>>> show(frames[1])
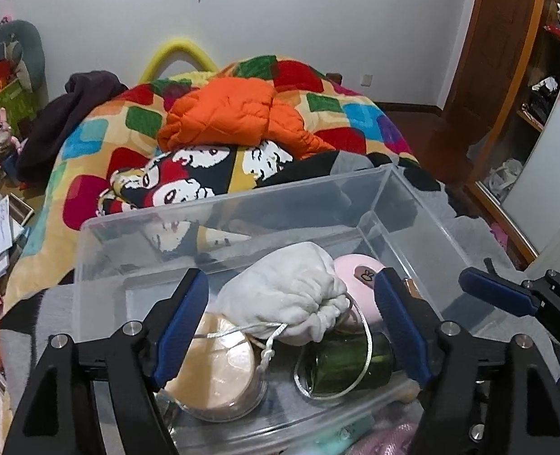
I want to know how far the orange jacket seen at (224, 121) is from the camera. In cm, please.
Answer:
36.6
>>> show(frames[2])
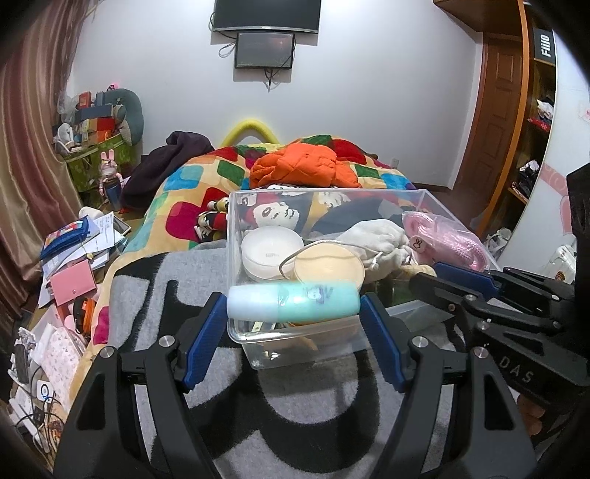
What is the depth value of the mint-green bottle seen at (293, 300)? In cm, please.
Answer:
10.9
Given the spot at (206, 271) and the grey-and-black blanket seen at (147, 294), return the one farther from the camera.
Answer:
spot at (206, 271)
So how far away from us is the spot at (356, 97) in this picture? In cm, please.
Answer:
148.8
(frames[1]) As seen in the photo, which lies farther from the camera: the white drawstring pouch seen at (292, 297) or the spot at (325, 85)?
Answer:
spot at (325, 85)
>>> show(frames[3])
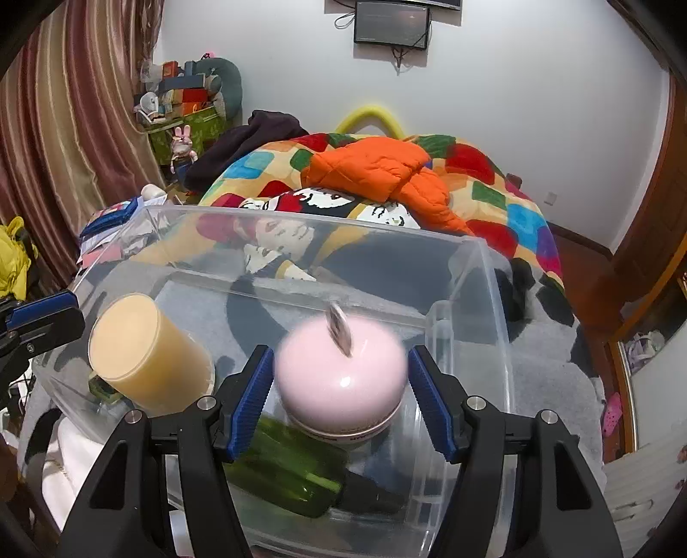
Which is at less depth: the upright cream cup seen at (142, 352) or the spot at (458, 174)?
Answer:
upright cream cup seen at (142, 352)
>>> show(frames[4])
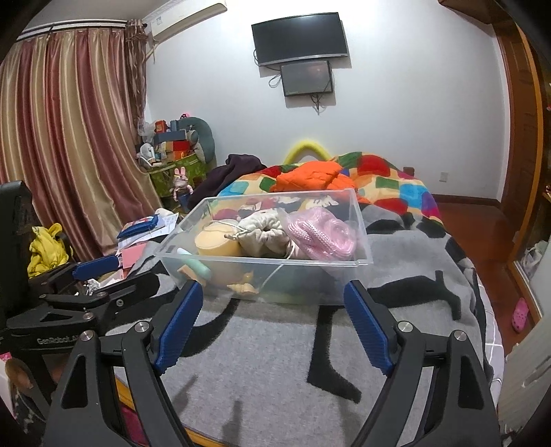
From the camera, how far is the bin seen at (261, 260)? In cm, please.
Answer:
20.5
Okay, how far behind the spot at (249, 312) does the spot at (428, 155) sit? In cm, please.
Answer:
118.3
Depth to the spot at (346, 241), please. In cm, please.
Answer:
23.4
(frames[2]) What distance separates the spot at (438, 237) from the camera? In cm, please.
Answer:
17.2
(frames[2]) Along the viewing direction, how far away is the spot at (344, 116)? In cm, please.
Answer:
158.9
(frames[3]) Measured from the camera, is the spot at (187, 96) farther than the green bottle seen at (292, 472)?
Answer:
yes
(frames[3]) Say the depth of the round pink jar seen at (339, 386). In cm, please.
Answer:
9.6
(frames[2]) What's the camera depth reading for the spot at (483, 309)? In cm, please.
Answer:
8.2
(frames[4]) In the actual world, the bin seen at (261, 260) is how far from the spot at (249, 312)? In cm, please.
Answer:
7.8
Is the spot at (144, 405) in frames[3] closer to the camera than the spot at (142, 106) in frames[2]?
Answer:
yes
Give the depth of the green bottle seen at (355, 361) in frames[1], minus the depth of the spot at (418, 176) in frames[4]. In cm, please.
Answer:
-140.3
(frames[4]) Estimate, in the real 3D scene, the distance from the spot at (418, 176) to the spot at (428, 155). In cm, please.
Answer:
21.6
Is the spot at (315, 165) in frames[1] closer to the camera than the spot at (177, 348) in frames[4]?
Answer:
no
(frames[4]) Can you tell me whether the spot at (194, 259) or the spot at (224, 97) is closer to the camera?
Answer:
spot at (194, 259)
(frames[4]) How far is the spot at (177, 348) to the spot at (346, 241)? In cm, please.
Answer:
20.7
